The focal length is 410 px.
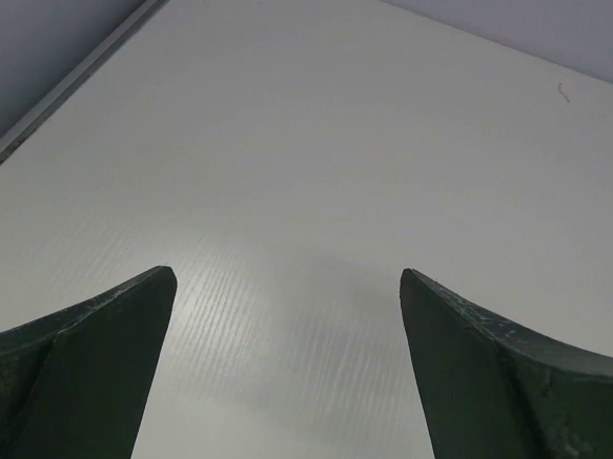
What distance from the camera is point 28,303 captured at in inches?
10.70

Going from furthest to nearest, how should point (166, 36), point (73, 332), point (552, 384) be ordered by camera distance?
point (166, 36), point (73, 332), point (552, 384)

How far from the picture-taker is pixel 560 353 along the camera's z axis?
0.251 ft

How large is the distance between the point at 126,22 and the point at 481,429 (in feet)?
1.769

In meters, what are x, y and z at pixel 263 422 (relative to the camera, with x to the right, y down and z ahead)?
(-0.027, 0.122, 0.258)

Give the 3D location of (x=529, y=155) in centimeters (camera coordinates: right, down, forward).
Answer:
(23.5, -7.8, 43.5)

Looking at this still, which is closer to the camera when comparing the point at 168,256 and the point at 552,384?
the point at 552,384

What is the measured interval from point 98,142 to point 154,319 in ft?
0.901

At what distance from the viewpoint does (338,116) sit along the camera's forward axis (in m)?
0.417

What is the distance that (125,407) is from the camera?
0.366 feet

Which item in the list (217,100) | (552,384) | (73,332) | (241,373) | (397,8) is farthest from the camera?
(397,8)

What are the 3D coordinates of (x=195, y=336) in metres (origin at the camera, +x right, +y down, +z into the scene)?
(-0.076, 0.073, 0.279)

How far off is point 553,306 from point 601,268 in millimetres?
75

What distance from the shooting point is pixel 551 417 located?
0.200 feet

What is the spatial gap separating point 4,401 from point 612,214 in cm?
49.6

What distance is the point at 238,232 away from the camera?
0.327 m

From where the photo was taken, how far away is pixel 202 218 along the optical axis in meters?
0.328

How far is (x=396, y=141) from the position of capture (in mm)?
412

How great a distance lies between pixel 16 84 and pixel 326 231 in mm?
324

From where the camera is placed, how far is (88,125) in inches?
14.13

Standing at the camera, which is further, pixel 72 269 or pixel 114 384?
pixel 72 269

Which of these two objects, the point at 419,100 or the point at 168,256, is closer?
the point at 168,256

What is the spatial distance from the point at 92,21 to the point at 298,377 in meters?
0.441
